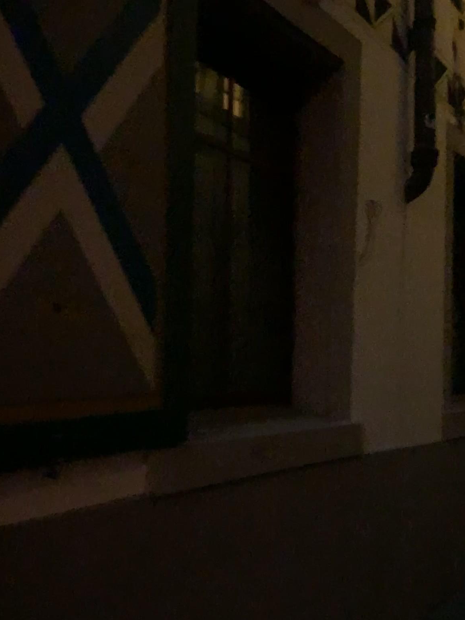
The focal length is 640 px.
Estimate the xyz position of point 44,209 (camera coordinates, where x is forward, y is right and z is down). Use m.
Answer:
(1.46, -0.43, -0.23)

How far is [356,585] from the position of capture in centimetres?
272

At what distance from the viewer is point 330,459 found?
256 centimetres

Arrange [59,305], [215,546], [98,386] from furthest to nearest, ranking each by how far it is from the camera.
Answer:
[215,546] → [98,386] → [59,305]

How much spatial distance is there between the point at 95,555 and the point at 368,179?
2093mm

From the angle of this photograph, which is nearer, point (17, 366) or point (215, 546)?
point (17, 366)

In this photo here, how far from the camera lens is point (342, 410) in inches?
106

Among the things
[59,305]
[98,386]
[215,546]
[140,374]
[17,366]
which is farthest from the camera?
[215,546]

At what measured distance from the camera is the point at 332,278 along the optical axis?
272cm

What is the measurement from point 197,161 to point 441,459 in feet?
7.39

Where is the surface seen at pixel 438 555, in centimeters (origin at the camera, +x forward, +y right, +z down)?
(352, 112, 134)

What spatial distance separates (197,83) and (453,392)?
9.37 ft

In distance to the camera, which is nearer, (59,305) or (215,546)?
(59,305)

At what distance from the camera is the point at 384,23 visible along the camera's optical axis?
10.2ft

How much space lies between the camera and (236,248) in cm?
257

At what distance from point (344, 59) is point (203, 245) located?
1.11m

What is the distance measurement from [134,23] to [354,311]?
1577 millimetres

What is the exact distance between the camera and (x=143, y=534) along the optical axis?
171cm

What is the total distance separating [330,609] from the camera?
253 cm

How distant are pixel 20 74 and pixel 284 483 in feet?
5.21

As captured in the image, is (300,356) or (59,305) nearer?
(59,305)

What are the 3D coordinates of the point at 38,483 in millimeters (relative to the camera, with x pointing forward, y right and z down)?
(1466, -449, 400)

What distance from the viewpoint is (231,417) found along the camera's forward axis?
2295 mm
